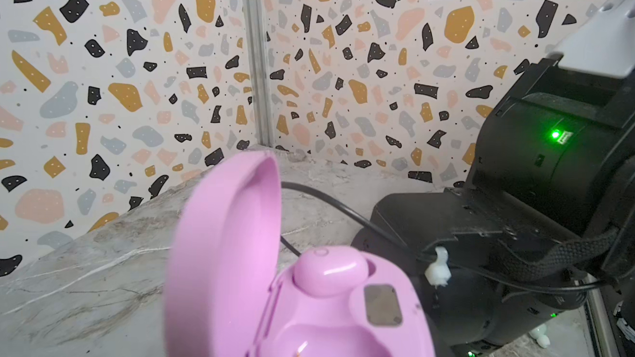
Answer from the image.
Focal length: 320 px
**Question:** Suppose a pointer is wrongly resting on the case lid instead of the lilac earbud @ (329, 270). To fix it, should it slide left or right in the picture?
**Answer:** Right

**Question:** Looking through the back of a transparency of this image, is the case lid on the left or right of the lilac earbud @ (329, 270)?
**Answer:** Right

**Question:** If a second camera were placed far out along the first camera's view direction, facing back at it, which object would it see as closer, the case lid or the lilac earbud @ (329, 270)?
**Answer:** The lilac earbud

